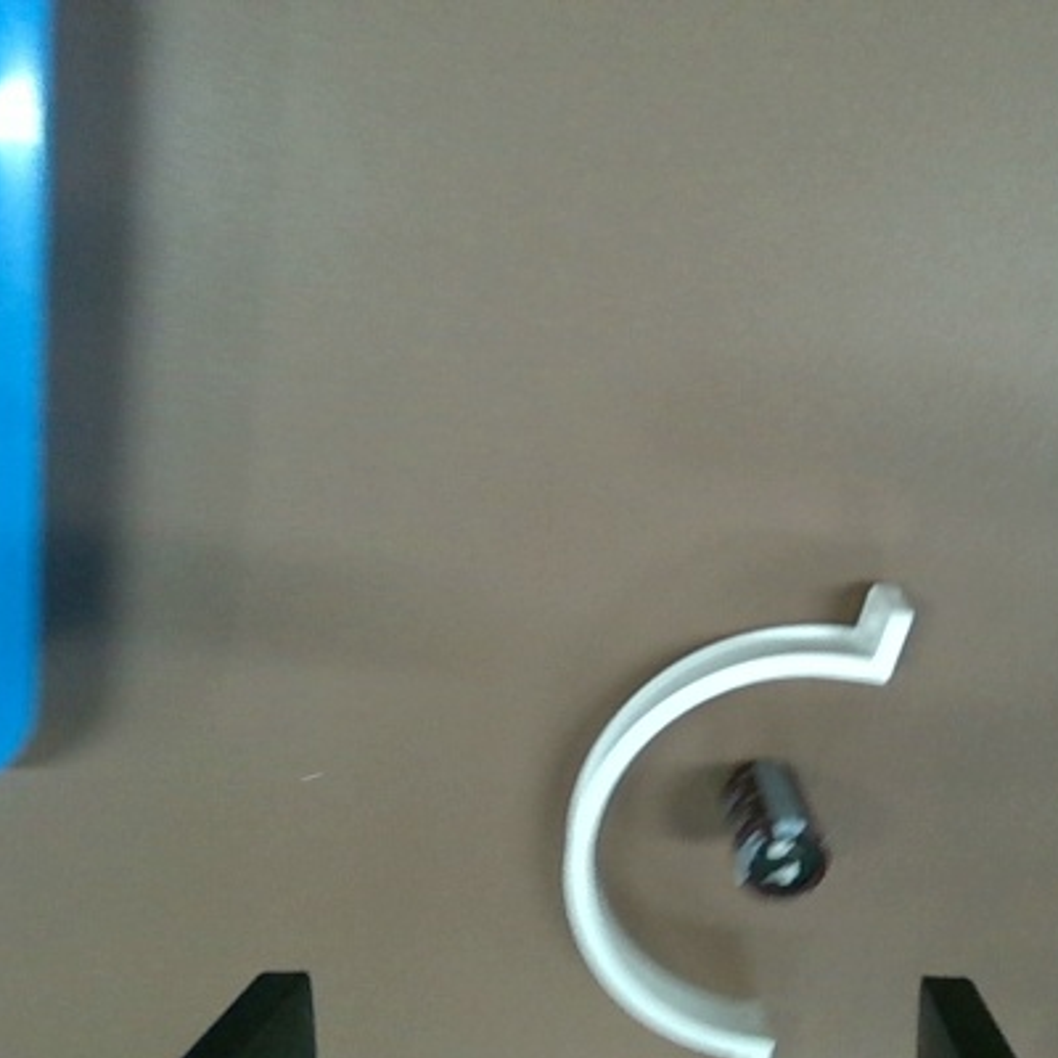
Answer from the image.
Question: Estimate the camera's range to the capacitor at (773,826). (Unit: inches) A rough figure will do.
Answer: Approximately 13 in.

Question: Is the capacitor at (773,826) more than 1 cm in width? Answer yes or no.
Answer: yes

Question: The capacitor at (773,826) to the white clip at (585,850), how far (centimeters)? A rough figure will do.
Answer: Approximately 7 cm.

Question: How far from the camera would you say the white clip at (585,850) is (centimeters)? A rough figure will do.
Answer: That's 34 cm.

